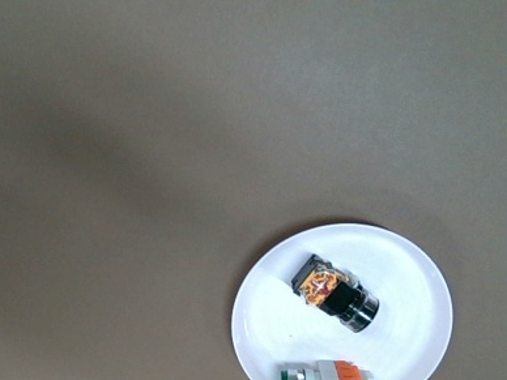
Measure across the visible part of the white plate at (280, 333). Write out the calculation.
Real size ≈ 18.4 cm
Edges: (233, 320), (451, 320)
Apparent size = 451 - 233 = 218 px
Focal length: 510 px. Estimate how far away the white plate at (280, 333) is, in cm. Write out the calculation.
Distance = focal length · real size / apparent size = 510 · 18.4 / 218 = 43.0 cm
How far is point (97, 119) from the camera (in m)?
0.415
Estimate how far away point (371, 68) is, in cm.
38.2
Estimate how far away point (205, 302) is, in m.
0.457
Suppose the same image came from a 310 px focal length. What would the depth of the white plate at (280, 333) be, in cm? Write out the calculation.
Distance = focal length · real size / apparent size = 310 · 18.4 / 218 = 26.2 cm
